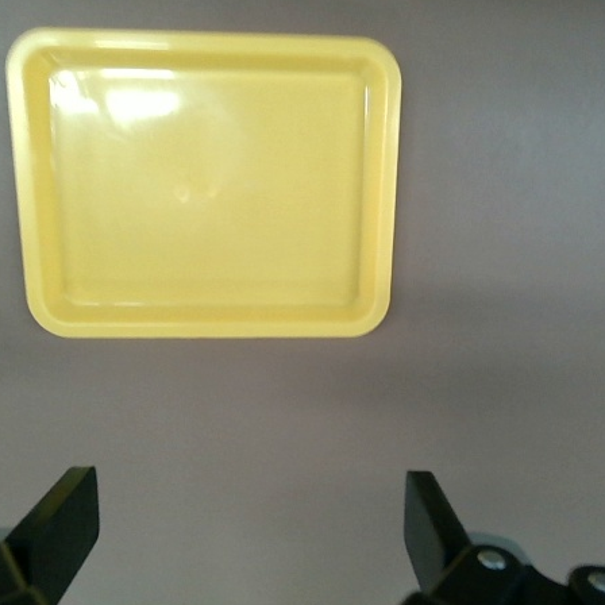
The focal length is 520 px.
<question>Please check if the yellow tray near (204, 173)'s width goes beyond 0.22m. (Y/N)</question>
<answer>Y</answer>
<question>Looking at this photo, what's the depth of the yellow tray near (204, 173) in m? Digits only.</question>
<answer>0.491</answer>
